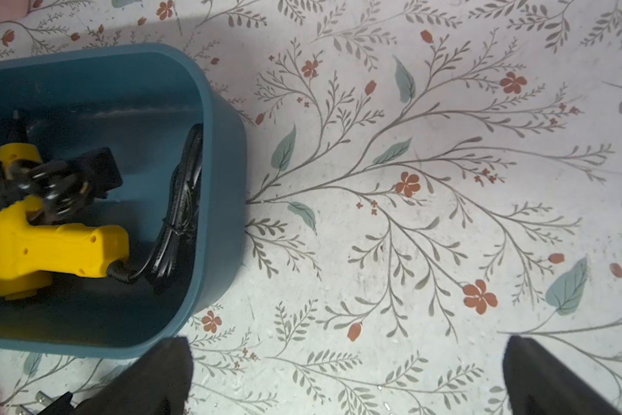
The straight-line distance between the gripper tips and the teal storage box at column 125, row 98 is 0.269m.
